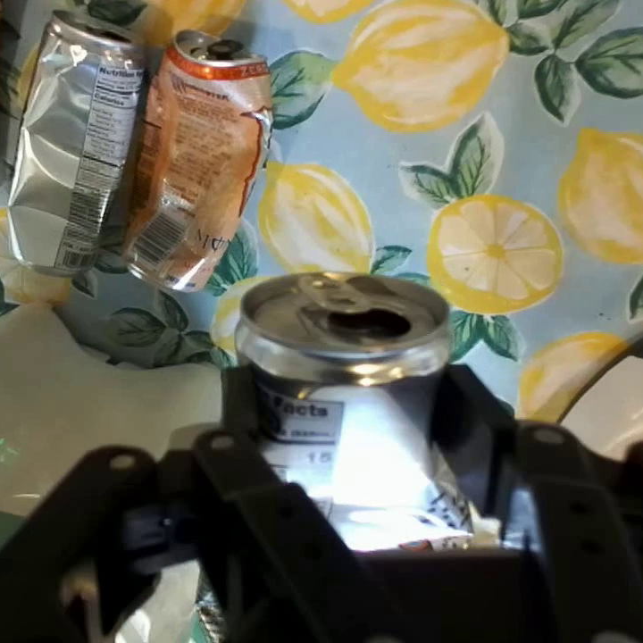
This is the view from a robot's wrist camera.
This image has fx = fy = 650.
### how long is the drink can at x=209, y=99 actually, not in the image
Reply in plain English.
Estimated 14.7 cm.

